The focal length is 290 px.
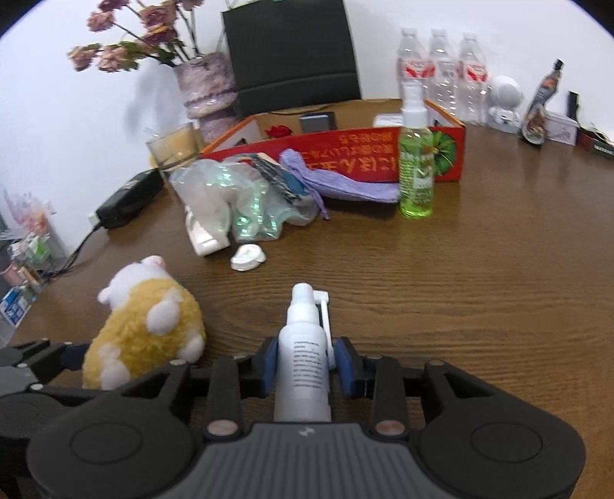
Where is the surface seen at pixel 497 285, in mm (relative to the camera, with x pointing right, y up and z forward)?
(140, -7, 180)

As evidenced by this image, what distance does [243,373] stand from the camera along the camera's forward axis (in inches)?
3.62

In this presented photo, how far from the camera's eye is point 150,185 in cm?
44.2

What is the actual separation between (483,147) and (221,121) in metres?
0.55

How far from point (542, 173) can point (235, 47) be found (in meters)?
0.59

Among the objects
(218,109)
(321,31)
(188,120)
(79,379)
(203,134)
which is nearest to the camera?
(79,379)

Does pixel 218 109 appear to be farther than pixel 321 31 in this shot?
Yes

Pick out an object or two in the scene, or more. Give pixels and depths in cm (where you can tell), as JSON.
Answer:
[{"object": "crinkled plastic bag", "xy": [238, 196], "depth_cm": 23.1}, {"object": "purple cloth", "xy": [345, 184]}, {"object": "red cardboard box", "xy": [345, 154], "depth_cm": 29.8}, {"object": "green spray bottle", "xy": [416, 169], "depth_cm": 22.2}, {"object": "vase", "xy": [207, 92], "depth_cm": 49.7}, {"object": "white cap", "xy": [248, 258], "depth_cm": 24.0}]

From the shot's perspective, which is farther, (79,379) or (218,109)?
(218,109)

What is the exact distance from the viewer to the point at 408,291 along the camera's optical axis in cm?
19.4

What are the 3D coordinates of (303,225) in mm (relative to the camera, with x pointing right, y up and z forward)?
(-5, 49, 275)

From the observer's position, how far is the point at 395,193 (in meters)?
0.25

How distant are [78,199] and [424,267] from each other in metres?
1.39

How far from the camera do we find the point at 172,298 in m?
0.16

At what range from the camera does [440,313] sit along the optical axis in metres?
0.17

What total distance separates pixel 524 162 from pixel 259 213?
41.0 cm

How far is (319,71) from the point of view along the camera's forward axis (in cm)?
44.0

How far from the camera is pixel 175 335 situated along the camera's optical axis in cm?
15.4
